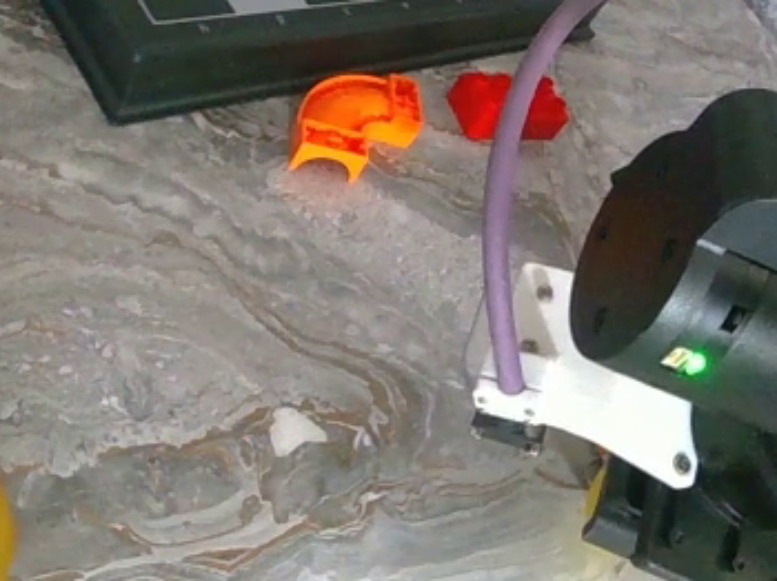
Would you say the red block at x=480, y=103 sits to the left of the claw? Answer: No
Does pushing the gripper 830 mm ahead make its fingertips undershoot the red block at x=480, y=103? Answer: No
